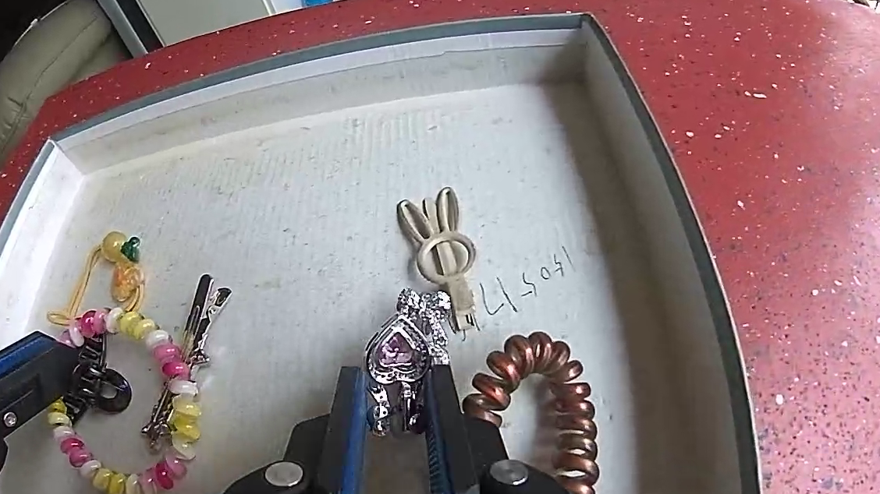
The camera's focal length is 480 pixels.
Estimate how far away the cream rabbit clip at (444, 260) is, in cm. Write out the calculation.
True size ≈ 2.0 cm
Edge pixels: (418, 270), (476, 250)
Size in the image = √((476 − 418)² + (270 − 250)²) = 61 px
Distance from the camera = focal length × true size / size in the image = 480 × 2.0 / 61 = 15.7 cm
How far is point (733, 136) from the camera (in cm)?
16.2
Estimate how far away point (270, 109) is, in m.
0.212
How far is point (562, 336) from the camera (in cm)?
13.5
